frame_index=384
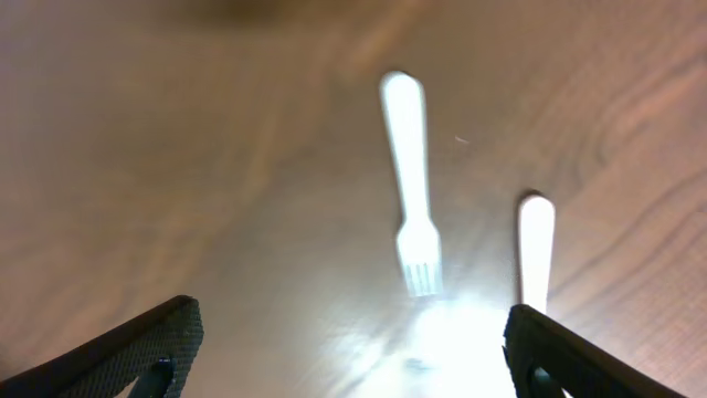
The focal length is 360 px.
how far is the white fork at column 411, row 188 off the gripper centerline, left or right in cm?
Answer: 4 to the right
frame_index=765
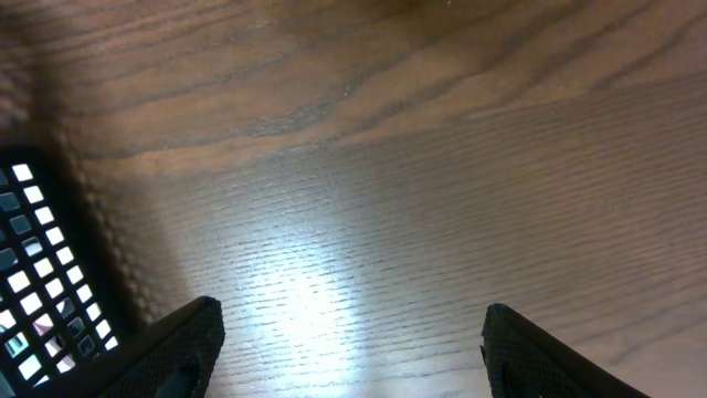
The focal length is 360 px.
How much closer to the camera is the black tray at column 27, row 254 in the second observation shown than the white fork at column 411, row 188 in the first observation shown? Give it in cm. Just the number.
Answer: 9
